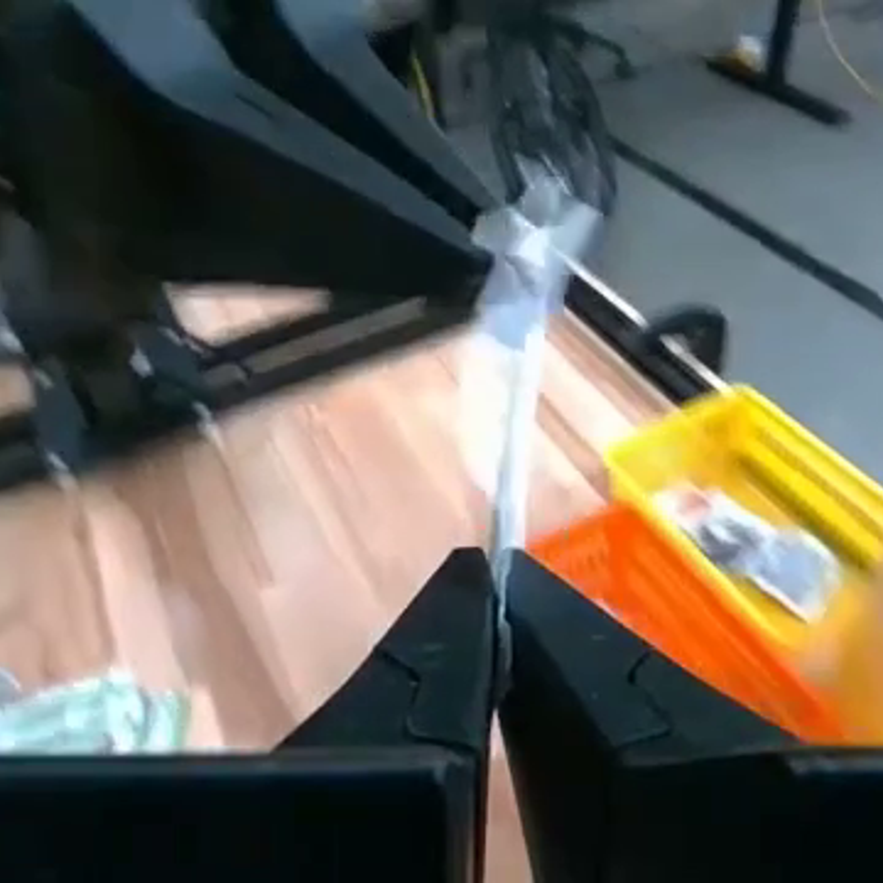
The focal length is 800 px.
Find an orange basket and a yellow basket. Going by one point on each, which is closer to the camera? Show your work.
Orange basket: pixel (611, 555), depth ≈ 44.6 cm
Yellow basket: pixel (727, 445), depth ≈ 50.7 cm
Depths: 44.6 < 50.7
Answer: orange basket
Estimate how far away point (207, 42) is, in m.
0.131
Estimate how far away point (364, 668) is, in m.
0.071
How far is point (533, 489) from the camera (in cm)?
52.6
